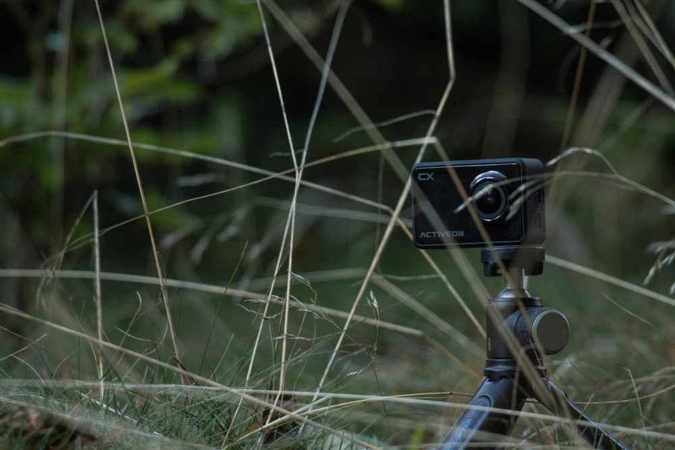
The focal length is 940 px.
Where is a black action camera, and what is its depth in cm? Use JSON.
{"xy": [488, 200], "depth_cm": 45.0}
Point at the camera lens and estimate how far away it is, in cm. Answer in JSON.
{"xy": [489, 195], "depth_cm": 45.0}
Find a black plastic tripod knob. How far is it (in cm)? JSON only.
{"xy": [543, 329], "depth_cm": 42.7}
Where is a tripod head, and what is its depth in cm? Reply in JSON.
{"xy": [518, 313], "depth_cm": 43.6}
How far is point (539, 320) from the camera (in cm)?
42.6
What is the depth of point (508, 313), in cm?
44.1
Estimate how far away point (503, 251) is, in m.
0.444
